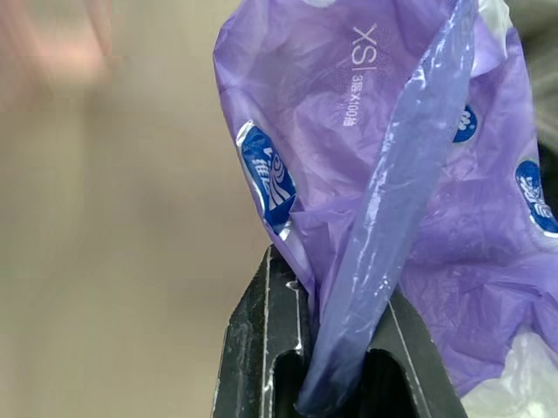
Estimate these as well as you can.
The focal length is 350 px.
1. Find the distance between pixel x=475, y=117 and the camera. Answer in cm.
About 11.5 centimetres.
2. Checking: how far is pixel x=498, y=338 from pixel x=513, y=233? Answer in cm.
Just about 3.2 centimetres.
3. Quick one: depth of pixel x=498, y=338? Answer in cm.
I'd say 10.4 centimetres.
4. Report the point-to-point distance between pixel x=473, y=278 and pixel x=393, y=306. Answer in cm.
They're about 5.8 centimetres apart.
5. Between pixel x=475, y=117 and pixel x=344, y=43, what's the distance? Answer in cm.
Just about 5.1 centimetres.
6. I need to know if pixel x=511, y=317 is closer than 8 centimetres to the camera.
No
